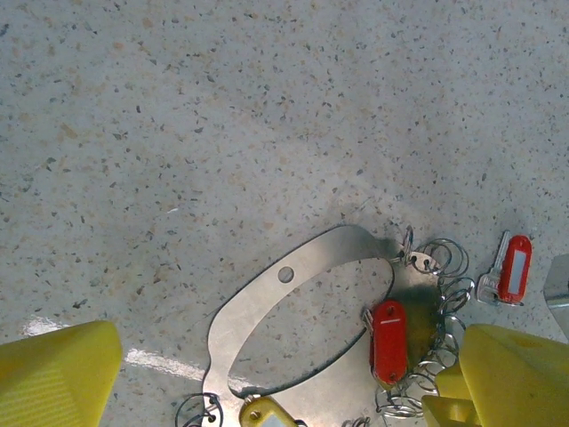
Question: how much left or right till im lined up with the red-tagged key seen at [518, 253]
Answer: 16.1 cm right

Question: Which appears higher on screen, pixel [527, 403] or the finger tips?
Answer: the finger tips

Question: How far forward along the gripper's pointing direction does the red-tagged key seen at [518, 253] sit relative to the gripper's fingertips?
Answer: 13.7 cm

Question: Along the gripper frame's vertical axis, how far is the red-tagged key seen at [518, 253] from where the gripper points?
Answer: 6.2 cm down

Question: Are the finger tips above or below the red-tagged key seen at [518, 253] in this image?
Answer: below

